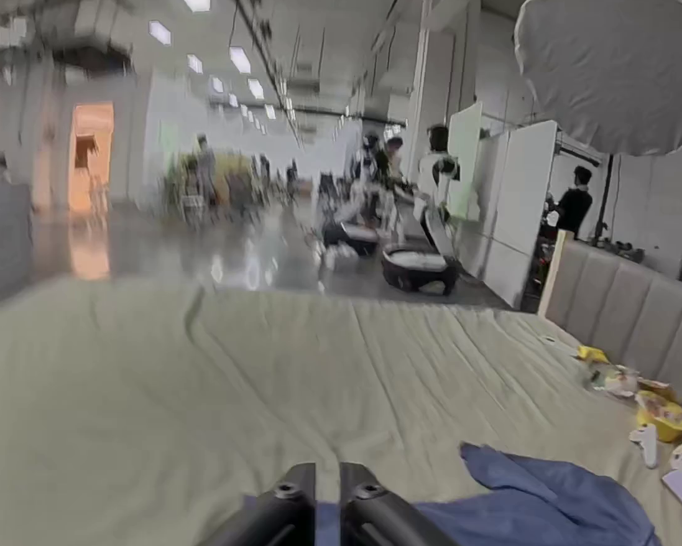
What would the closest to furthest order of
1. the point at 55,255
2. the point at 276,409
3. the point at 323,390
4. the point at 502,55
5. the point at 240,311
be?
the point at 276,409, the point at 323,390, the point at 240,311, the point at 55,255, the point at 502,55

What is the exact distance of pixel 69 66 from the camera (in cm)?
487.1

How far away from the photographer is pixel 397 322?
3.562 ft

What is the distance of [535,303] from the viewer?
3.664 m

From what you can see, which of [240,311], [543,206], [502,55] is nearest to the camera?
[240,311]

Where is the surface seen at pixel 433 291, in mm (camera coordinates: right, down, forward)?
(843, 164, 3175)

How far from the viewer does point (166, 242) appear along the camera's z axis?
4.175 m

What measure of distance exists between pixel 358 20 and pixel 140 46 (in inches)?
183.60

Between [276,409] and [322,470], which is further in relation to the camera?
[276,409]

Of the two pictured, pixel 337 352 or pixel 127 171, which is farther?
pixel 127 171

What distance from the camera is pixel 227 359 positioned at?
0.714 m

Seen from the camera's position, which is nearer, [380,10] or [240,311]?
[240,311]

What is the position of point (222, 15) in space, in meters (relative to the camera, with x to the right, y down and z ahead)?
(-2.342, -5.424, 5.907)

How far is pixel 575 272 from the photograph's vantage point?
1207mm

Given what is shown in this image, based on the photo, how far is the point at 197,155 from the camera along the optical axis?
5846 millimetres

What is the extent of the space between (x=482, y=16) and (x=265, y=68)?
4615 mm

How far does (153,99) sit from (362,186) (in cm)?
505.7

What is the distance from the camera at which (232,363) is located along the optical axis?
27.52 inches

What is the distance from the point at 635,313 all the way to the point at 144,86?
7.899 m

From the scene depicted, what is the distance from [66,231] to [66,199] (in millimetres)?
2428

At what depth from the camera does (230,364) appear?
0.693m

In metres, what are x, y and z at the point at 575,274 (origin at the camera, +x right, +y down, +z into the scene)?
(0.921, -0.016, 1.206)

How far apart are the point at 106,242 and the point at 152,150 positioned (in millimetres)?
3247
